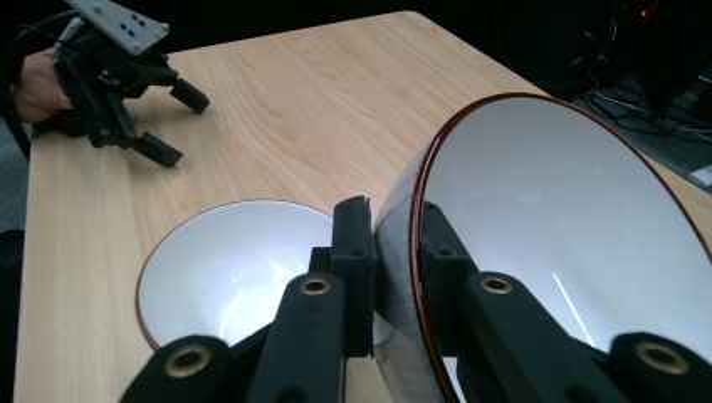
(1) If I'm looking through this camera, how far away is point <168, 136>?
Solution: 401 millimetres, roughly.
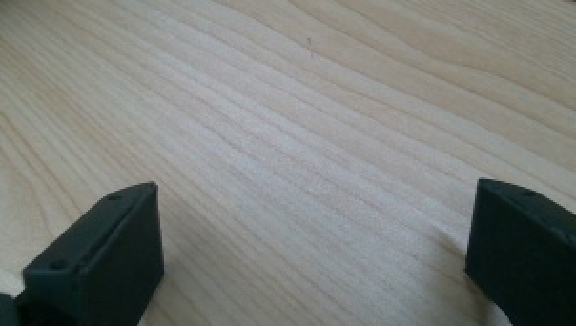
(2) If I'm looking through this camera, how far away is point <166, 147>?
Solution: 118 millimetres, roughly.
